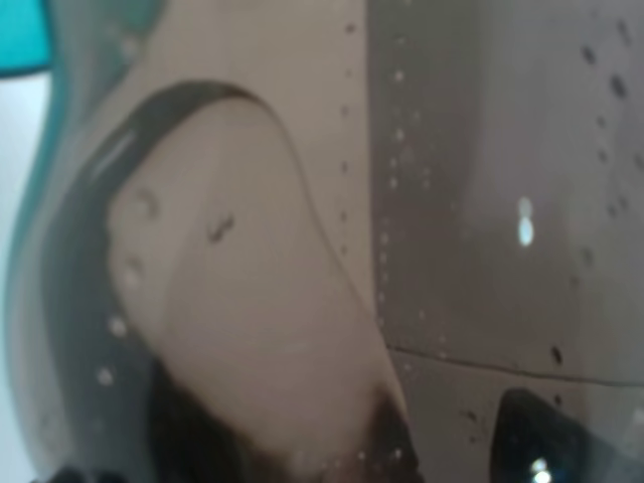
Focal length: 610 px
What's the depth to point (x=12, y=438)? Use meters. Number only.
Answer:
0.206
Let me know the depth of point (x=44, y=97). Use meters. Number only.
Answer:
0.201
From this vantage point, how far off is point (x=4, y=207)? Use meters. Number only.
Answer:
0.200
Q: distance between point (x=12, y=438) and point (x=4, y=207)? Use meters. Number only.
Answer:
0.077
